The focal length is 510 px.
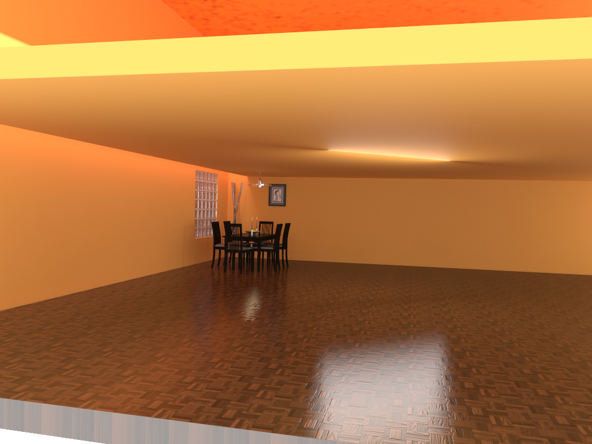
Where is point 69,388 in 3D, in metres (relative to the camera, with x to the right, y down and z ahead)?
(-1.30, 0.96, 2.94)

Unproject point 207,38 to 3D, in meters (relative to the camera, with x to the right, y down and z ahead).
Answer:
(-0.43, -0.88, 2.47)

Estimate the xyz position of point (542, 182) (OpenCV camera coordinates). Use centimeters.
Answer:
(458, -72, 952)

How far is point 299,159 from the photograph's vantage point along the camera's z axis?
6.72 m

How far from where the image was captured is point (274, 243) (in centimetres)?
859

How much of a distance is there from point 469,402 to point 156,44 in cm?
255

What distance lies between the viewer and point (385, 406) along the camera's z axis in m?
2.81

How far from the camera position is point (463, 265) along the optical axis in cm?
987

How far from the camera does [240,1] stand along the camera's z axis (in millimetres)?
7798

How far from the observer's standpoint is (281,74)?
2476 mm

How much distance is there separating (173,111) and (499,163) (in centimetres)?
462

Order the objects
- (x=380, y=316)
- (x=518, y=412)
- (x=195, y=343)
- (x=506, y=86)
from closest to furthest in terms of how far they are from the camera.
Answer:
(x=506, y=86)
(x=518, y=412)
(x=195, y=343)
(x=380, y=316)

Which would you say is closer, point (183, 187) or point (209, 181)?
point (183, 187)

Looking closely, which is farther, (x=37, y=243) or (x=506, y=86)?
(x=37, y=243)

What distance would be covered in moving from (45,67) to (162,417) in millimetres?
1896

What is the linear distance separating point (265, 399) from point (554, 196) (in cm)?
840

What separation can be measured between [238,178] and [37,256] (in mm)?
5779

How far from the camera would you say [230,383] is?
10.2 ft

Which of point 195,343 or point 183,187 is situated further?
point 183,187

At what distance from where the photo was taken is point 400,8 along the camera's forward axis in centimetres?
792

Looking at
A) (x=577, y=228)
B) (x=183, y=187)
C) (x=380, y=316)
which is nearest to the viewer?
(x=380, y=316)

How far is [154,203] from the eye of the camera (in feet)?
25.6

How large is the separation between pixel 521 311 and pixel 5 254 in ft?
17.7
